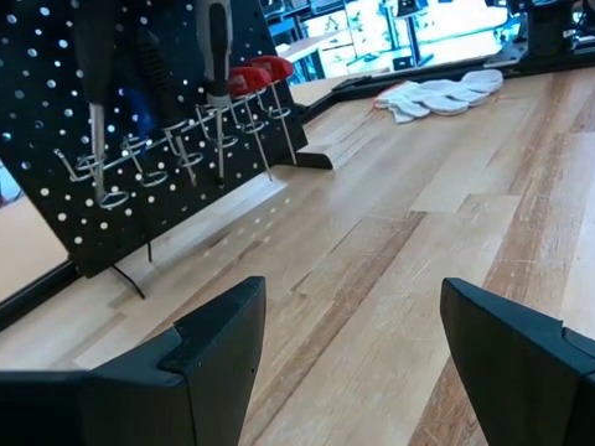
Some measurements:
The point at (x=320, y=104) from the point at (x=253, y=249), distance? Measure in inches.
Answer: Approximately 17.9 inches
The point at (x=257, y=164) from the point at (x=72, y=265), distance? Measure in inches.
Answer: Approximately 9.2 inches
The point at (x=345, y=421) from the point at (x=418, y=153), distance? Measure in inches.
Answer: Approximately 13.1 inches
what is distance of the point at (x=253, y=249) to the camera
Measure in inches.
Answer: Approximately 15.0 inches
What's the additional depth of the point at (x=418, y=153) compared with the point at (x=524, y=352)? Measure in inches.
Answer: Approximately 15.2 inches
